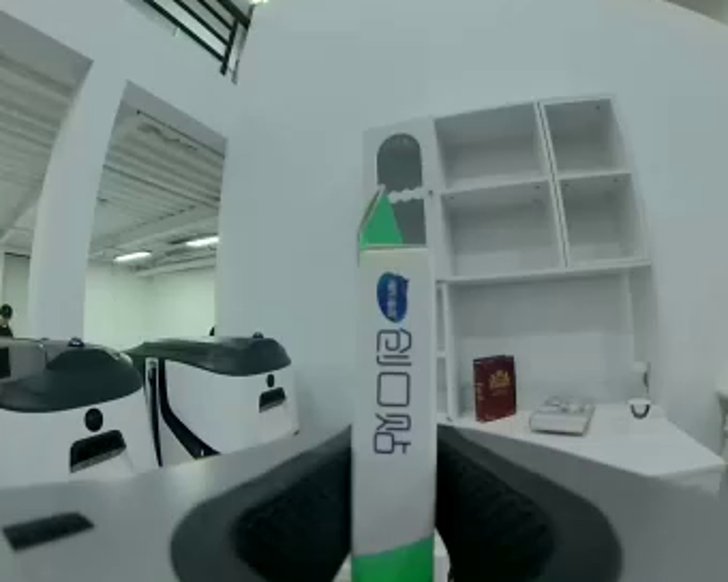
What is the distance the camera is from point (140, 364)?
1149 millimetres

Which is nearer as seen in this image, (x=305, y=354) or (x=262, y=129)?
(x=305, y=354)

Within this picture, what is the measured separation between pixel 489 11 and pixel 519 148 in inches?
36.39

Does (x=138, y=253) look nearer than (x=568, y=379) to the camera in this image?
No

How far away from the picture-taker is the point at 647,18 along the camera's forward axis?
95.3cm

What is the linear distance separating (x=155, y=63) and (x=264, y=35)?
0.994 m

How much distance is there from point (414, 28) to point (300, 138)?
93.4 cm

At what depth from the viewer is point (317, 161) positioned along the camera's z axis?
171.2 cm

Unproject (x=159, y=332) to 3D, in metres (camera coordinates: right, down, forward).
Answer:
(-4.064, 0.864, 5.988)

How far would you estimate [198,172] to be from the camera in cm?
303.3

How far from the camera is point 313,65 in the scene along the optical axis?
181.6cm

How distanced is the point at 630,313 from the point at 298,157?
1831 millimetres

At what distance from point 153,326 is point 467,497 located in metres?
7.474

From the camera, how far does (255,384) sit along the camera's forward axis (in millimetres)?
1184

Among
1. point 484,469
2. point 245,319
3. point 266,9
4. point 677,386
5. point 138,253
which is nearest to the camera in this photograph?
point 484,469

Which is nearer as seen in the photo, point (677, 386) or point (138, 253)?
point (677, 386)

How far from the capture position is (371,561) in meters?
0.085

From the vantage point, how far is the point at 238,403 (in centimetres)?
110.9

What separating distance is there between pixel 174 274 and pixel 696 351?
23.187ft

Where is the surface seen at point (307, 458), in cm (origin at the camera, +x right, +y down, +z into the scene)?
(-1.6, 4.7, 8.6)

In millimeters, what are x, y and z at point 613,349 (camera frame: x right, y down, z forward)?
(956, 246, 1039)

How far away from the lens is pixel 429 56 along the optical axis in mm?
1465

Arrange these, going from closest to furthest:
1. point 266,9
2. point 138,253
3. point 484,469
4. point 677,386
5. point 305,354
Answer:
point 484,469, point 677,386, point 305,354, point 266,9, point 138,253
